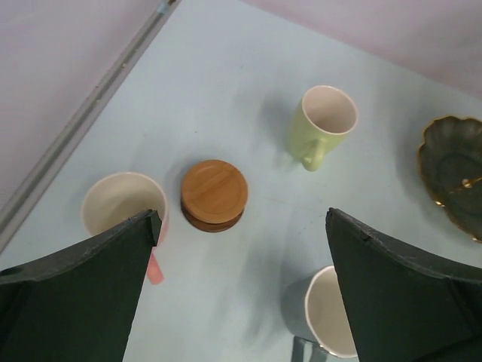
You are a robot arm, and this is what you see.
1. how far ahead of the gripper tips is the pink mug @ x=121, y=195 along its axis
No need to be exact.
The pink mug @ x=121, y=195: 120 mm.
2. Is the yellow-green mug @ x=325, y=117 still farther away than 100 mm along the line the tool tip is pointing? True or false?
true
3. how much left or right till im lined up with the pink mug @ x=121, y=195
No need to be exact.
Looks like 136 mm left.
